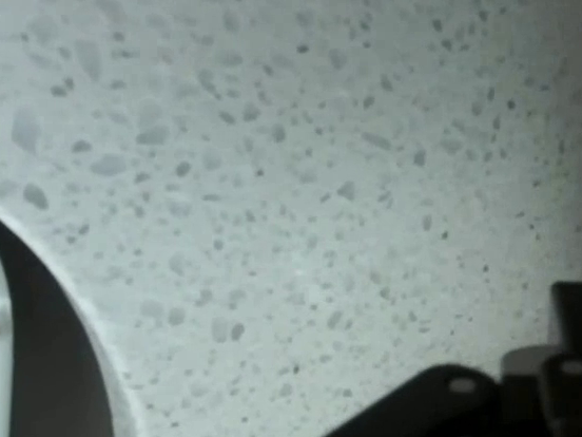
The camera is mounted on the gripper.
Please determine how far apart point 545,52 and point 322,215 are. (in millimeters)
73
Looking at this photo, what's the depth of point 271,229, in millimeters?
161
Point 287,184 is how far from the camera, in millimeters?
159
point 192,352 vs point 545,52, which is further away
point 545,52
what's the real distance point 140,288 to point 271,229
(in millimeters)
28
